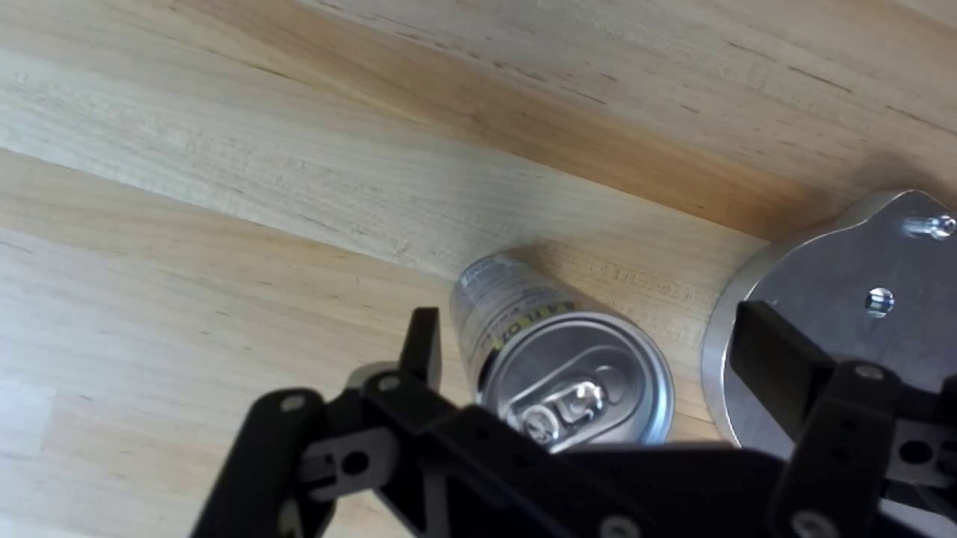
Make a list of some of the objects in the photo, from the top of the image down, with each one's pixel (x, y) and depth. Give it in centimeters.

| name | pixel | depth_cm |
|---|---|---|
| gray metal plate | [821, 279] | 28.0 |
| silver soda can | [564, 369] | 15.9 |

